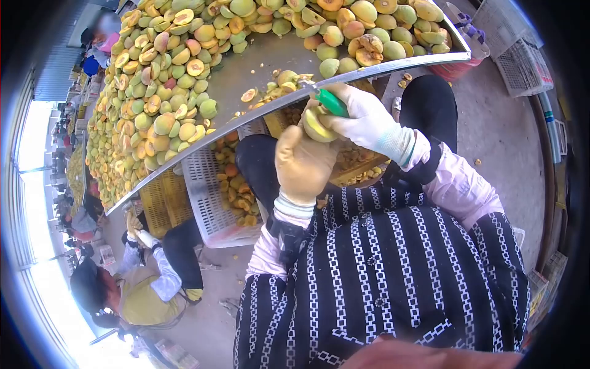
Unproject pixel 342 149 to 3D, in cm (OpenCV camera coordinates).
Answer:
(19.2, -13.8, 70.1)

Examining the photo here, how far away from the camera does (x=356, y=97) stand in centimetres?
20.6

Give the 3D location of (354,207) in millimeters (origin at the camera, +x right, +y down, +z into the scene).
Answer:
(116, 43, 340)

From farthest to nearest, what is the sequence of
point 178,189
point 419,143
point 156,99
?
1. point 178,189
2. point 156,99
3. point 419,143

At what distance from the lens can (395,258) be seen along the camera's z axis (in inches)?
7.37

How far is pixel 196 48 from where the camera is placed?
41.4 centimetres

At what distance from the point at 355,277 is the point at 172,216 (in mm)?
985

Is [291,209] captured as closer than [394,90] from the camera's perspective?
Yes

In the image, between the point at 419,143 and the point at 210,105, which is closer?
the point at 419,143

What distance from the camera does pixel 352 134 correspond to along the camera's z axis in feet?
0.74

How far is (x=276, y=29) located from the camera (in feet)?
1.35

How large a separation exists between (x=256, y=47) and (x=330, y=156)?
1.444ft

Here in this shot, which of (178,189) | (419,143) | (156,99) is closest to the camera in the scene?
(419,143)

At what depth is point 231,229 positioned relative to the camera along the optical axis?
90.2 centimetres

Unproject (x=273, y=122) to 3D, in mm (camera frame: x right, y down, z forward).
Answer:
(-64, -211, 609)

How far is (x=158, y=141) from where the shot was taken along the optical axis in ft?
1.59

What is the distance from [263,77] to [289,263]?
46.3cm

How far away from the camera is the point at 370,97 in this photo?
0.21 metres

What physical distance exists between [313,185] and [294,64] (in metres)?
0.34

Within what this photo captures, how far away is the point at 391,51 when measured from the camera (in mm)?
295

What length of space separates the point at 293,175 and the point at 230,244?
56.3 centimetres

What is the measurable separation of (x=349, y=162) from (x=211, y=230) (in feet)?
2.19
